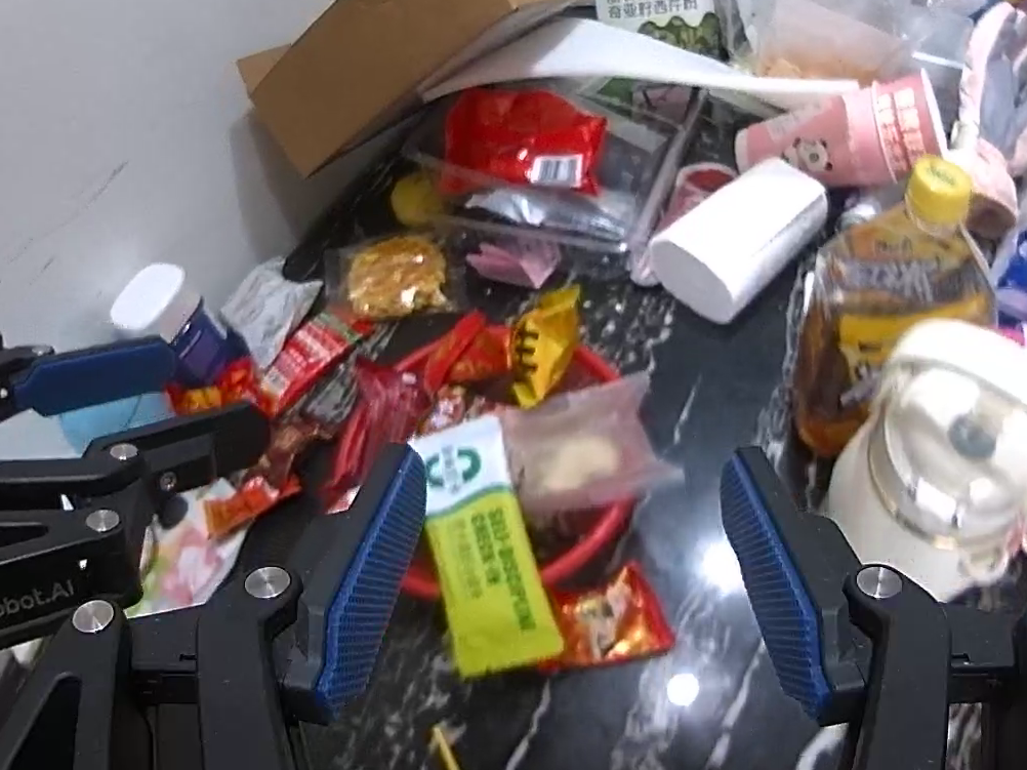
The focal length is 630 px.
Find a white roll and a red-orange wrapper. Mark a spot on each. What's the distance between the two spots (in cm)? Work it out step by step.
White roll: pixel (737, 241), depth ≈ 43.4 cm
Red-orange wrapper: pixel (617, 620), depth ≈ 30.4 cm
Difference in the image plane ≈ 23.0 cm
Depth difference = 43.4 - 30.4 = 13.0 cm
Total distance = sqrt(difference in the image plane^2 + depth difference^2) = sqrt(23.0^2 + 13.0^2) = 26.4 cm
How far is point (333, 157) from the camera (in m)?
0.475
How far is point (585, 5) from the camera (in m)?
0.623
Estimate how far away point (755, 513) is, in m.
0.098
